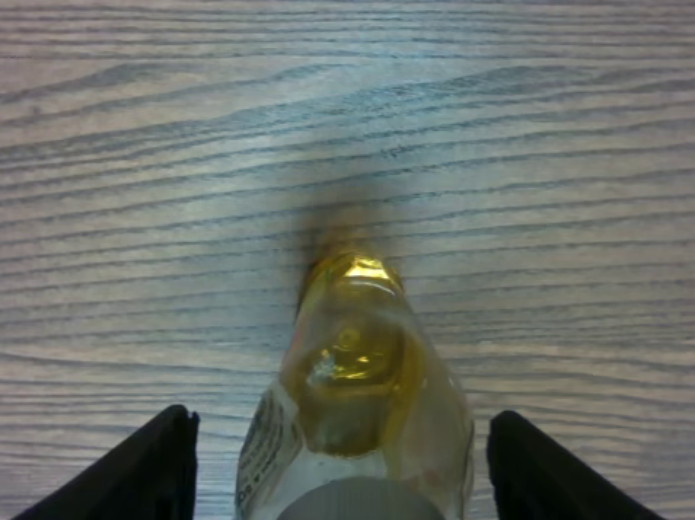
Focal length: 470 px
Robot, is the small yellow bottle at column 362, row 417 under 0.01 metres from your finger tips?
no

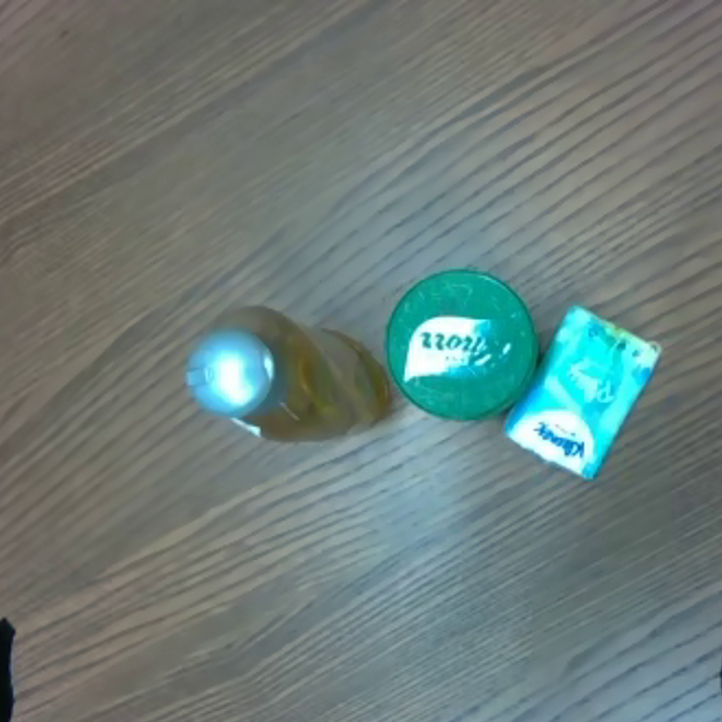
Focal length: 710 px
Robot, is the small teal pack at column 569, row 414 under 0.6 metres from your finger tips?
yes

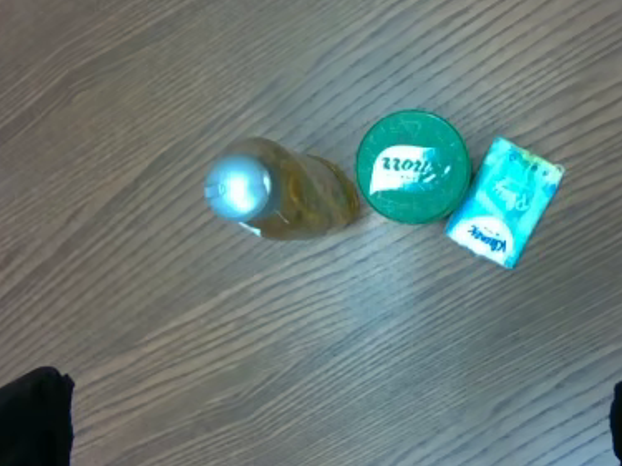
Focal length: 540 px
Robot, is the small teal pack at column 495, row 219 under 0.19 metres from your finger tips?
no

